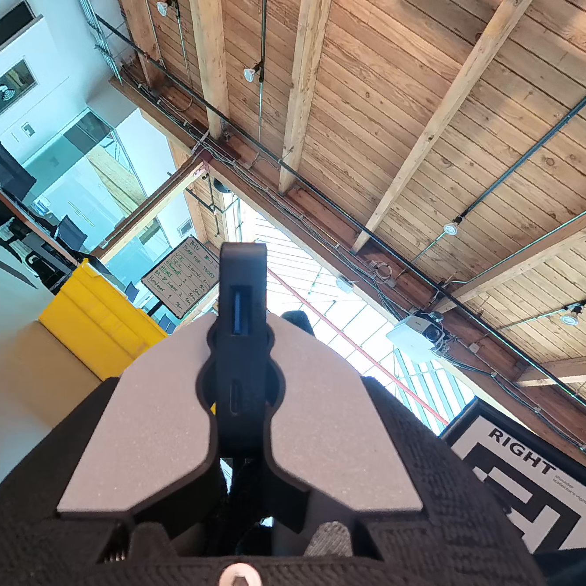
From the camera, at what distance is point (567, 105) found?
2588mm

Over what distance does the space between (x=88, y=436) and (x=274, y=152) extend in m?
5.15

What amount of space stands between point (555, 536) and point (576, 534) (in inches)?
1.02

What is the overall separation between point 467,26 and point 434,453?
3.19 m

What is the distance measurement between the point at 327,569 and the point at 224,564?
0.049 feet

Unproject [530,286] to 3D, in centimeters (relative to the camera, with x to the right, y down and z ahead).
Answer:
(216.4, -1.2, 373.0)

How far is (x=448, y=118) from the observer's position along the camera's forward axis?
286.2 cm

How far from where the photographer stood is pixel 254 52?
395.5 centimetres

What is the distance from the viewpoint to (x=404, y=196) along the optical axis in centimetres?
397.8

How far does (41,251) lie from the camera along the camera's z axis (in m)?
2.20

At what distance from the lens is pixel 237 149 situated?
17.036ft

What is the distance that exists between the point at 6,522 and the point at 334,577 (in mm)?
55

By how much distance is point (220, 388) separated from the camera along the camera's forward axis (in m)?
0.09

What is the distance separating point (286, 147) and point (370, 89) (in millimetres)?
1079

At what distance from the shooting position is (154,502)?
5.6 centimetres

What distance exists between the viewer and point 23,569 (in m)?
0.04

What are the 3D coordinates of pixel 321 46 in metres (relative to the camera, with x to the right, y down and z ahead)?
(0.181, -2.039, 3.403)

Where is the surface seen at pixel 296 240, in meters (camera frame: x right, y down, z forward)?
(-0.016, -0.652, 4.902)
